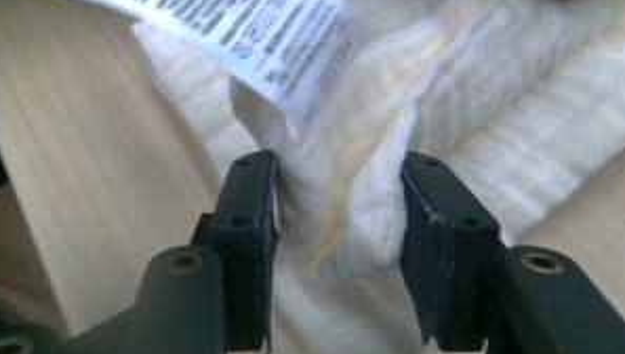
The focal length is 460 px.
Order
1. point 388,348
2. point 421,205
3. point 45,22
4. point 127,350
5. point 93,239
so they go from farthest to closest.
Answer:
point 45,22
point 93,239
point 388,348
point 421,205
point 127,350

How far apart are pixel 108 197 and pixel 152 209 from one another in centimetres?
1.8

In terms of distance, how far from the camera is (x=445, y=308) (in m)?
0.075

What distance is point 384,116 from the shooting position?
0.389ft

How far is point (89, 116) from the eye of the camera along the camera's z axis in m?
0.171

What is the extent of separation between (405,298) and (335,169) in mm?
43

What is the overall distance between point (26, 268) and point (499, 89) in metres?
0.229

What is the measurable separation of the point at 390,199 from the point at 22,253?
0.218m

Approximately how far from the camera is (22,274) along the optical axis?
0.728 feet

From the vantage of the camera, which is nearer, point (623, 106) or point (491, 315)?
point (491, 315)

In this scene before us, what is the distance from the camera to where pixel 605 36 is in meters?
0.141

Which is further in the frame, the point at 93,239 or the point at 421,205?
the point at 93,239

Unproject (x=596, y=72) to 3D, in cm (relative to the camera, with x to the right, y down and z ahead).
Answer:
(8.2, -3.0, 13.5)

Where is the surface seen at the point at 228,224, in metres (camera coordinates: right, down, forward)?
(-0.014, 0.008, 0.074)

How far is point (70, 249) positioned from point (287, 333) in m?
0.078

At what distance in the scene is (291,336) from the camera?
0.127 metres

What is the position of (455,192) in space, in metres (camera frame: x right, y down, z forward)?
(0.026, 0.003, 0.084)

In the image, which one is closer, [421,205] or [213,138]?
[421,205]

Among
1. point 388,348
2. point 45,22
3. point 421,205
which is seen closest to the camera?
point 421,205

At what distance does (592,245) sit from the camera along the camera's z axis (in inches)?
4.98

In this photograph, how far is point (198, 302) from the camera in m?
0.061

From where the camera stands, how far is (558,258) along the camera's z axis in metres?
0.071

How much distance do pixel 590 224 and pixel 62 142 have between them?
177mm
